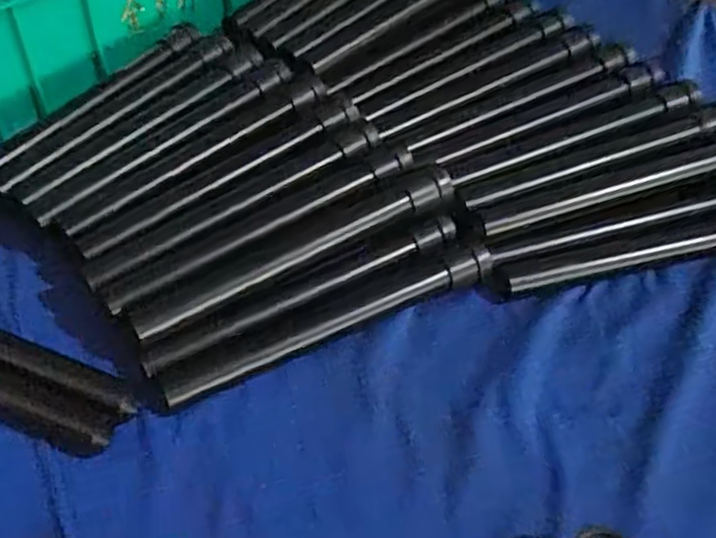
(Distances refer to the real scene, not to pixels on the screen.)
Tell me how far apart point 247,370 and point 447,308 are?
0.150 m

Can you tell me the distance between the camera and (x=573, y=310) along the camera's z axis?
499mm

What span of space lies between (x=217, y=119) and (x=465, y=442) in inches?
12.61

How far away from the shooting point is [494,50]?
0.644 m

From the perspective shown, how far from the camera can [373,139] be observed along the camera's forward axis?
55.0cm

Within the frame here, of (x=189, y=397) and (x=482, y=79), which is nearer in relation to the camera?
(x=189, y=397)

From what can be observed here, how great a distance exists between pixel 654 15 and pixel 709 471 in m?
0.598

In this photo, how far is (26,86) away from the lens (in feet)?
1.920

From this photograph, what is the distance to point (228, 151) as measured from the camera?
536 millimetres

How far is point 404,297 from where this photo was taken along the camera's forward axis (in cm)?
48.4

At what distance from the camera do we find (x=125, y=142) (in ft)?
1.770

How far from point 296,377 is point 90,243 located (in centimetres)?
17.2

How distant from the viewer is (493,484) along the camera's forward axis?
41.1cm

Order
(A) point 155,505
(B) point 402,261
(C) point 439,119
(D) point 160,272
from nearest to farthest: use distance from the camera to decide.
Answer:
(A) point 155,505, (D) point 160,272, (B) point 402,261, (C) point 439,119

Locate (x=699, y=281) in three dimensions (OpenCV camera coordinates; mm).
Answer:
(253, 10, 530)

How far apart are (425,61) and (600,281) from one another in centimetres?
25.4

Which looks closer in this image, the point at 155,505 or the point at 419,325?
the point at 155,505

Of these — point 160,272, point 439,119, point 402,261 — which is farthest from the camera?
point 439,119

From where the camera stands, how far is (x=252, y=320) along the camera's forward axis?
461 mm

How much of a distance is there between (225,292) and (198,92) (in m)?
0.217

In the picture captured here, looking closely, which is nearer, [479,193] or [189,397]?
[189,397]

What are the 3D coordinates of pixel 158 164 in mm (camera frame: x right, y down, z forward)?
(-154, -80, 523)

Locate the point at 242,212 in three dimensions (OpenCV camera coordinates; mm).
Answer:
(-83, -40, 490)
